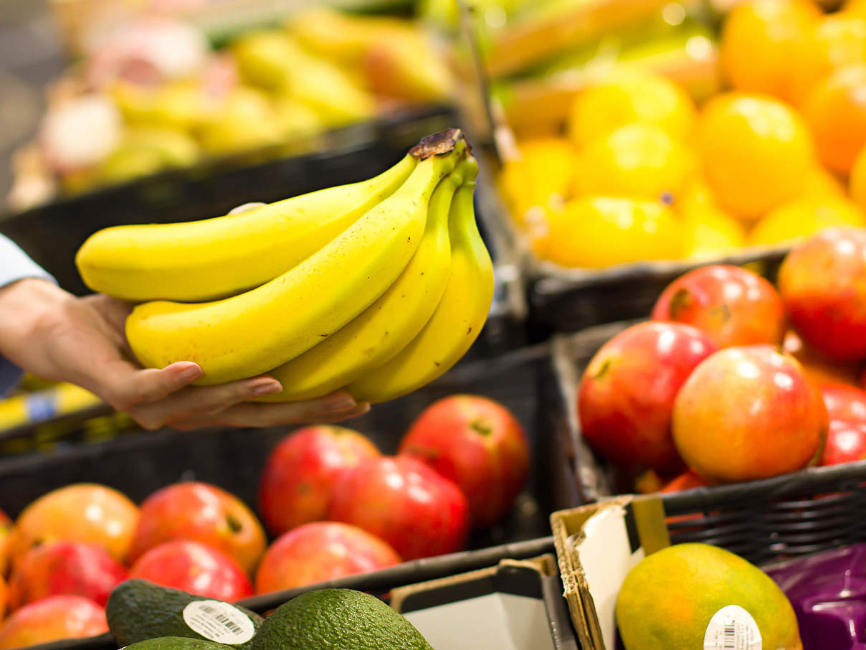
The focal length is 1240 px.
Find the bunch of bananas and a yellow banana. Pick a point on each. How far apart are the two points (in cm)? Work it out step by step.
Bunch of bananas: at (315, 282), depth ≈ 61.0 cm
Yellow banana: at (298, 288), depth ≈ 61.3 cm
Offset across the image ≈ 0.9 cm
Depth offset = 61.3 - 61.0 = 0.3 cm
Distance = √(offset across the image² + depth offset²) = √(0.9² + 0.3²) = 0.9 cm
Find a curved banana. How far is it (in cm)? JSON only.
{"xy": [226, 244], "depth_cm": 63.9}
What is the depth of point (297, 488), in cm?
88.8
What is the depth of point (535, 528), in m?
0.925
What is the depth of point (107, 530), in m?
0.875
